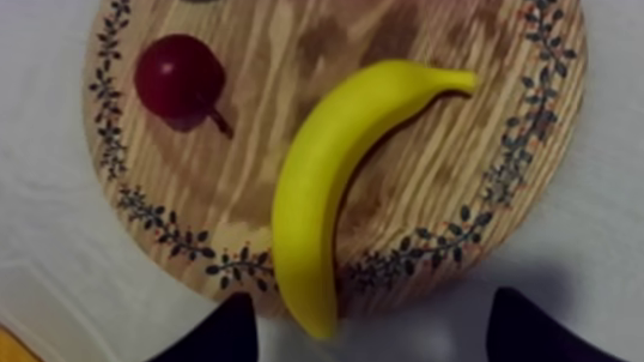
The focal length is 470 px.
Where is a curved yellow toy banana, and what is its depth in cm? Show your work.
Position in the image: (335, 195)
Edge pixels: (280, 292), (414, 63)
Size in pixels = √((414 - 280)² + (292 - 63)²) = 265 px
Physical size ≈ 13.6 cm
Distance from the camera = focal length · physical size / size in pixels = 470 · 13.6 / 265 = 24.1 cm
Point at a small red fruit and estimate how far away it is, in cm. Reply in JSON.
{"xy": [180, 79], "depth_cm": 23.8}
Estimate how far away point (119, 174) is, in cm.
27.6
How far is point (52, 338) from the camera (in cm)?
30.8
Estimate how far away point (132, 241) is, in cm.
28.9
